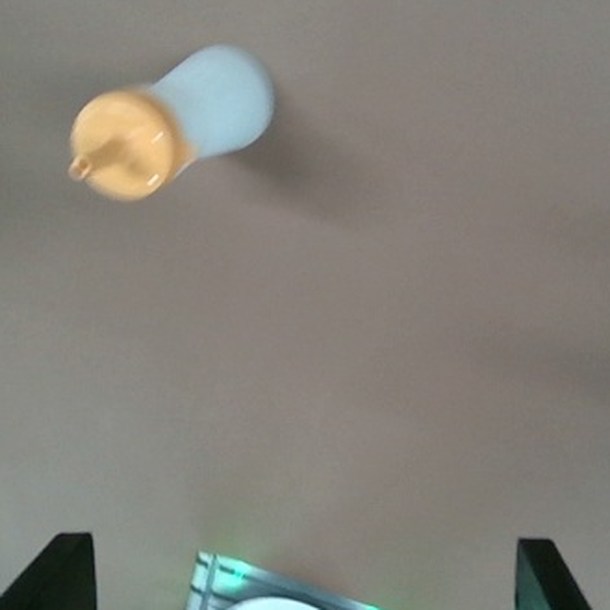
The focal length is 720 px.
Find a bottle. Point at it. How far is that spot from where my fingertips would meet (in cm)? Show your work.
Where the fingertips would meet: at (311, 553), depth ≈ 16.4 cm
Bottle: at (138, 136), depth ≈ 35.4 cm
Ahead = object depth − fingertip depth = 35.4 − 16.4 = 19.0 cm
Right of the fingertips ≈ -9.8 cm
Down from the fingertips ≈ -13.7 cm
Total distance = √(ahead² + right² + down²) = √(19.0² + (-9.8)² + (-13.7)²) = 25.4 cm
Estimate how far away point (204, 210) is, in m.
0.54
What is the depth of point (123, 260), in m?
0.57
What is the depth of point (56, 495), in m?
0.69
